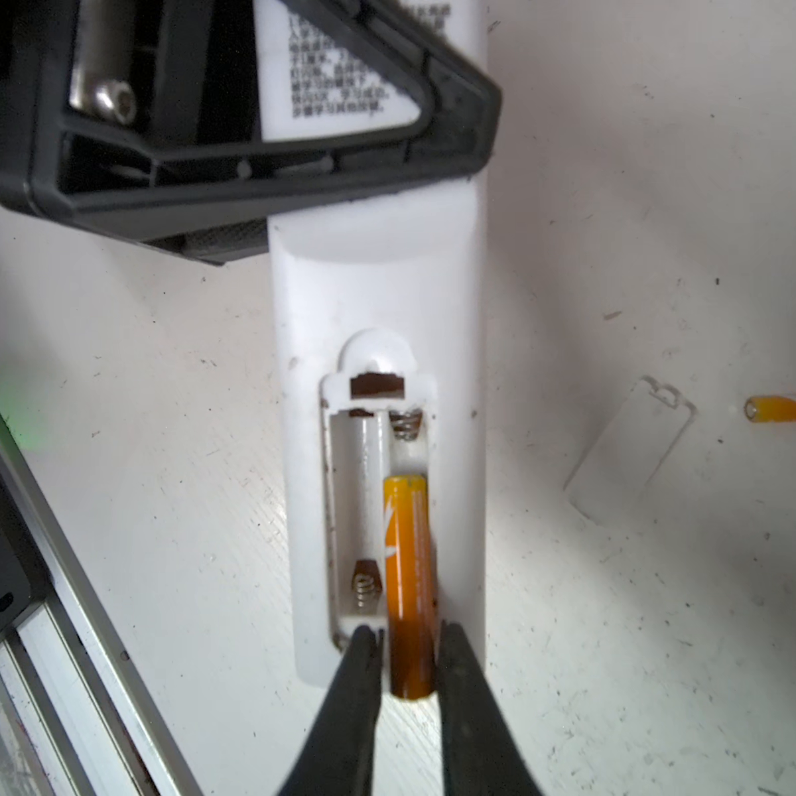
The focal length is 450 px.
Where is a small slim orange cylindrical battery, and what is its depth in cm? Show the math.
Position in the image: (412, 578)
Edge pixels: (386, 588), (435, 586)
Size in pixels = sqrt((435 - 386)^2 + (588 - 586)^2) = 49 px
Physical size: about 1.1 cm
Depth = focal length * physical size / size in pixels = 450 * 1.1 / 49 = 10.1 cm
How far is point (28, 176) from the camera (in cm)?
7.5
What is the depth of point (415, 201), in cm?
9.2
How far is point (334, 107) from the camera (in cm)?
8.9
